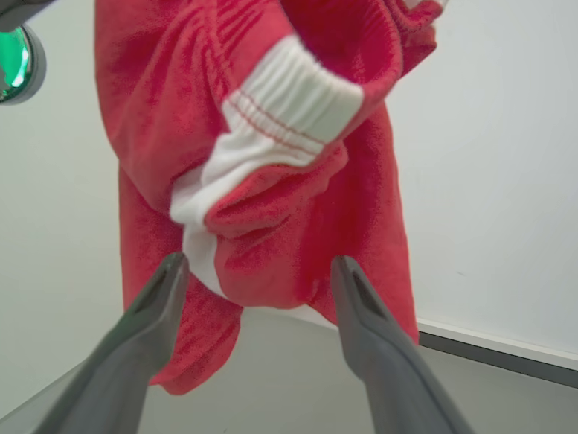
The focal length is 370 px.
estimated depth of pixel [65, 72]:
685 millimeters
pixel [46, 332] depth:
668 millimeters
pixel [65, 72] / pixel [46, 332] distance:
511 millimeters
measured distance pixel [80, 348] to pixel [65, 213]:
290 millimeters
